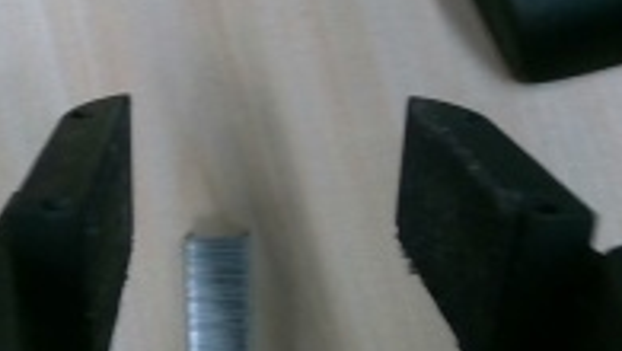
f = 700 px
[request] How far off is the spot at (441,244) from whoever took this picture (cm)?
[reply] around 8.8 cm
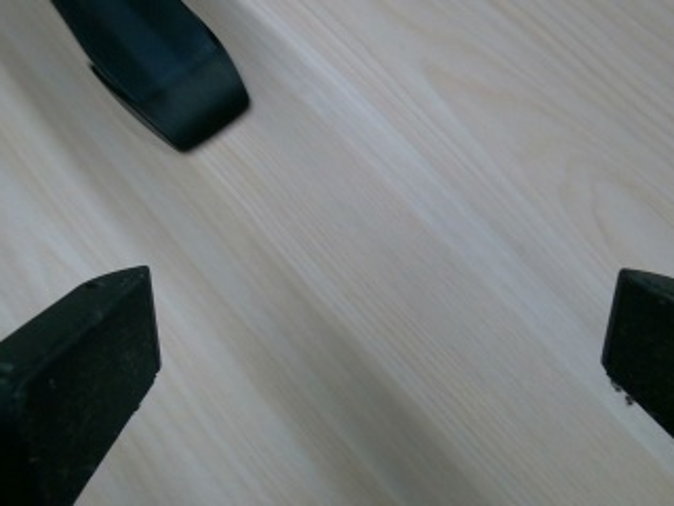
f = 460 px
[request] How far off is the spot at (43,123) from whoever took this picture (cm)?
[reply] around 20.0 cm
